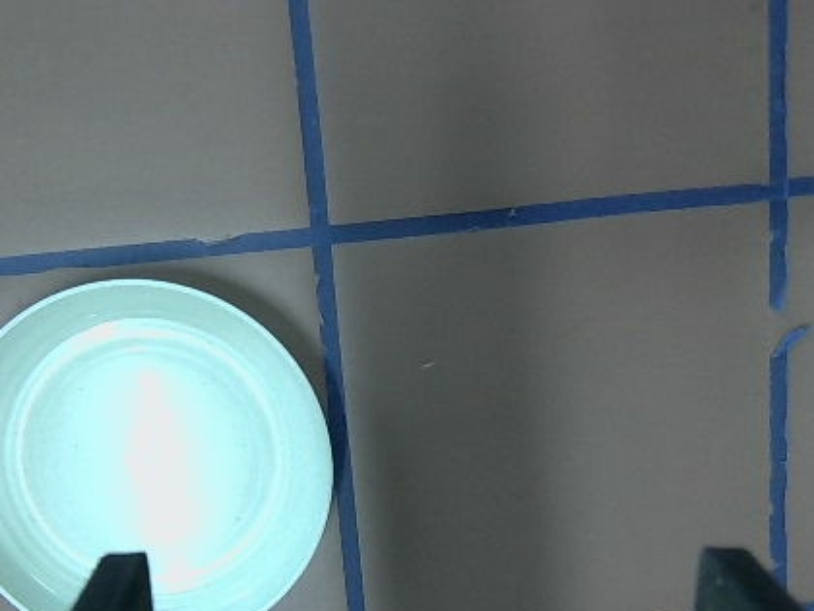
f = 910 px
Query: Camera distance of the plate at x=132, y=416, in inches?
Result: 18.7
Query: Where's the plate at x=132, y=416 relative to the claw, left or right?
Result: left
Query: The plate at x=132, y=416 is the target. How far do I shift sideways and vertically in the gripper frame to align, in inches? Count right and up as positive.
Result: -5.3, -2.3
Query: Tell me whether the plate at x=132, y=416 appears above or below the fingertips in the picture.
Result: above
